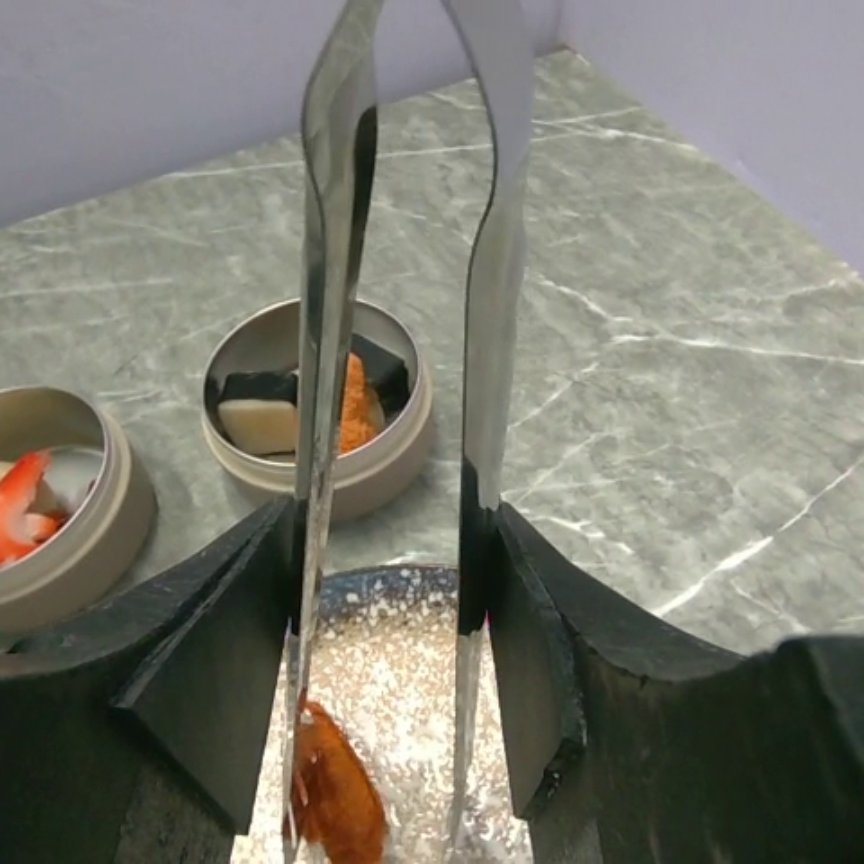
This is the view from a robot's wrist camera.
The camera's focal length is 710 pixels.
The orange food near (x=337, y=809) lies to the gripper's left.
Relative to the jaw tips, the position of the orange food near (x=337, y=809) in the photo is lower.
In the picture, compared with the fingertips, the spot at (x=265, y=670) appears lower.
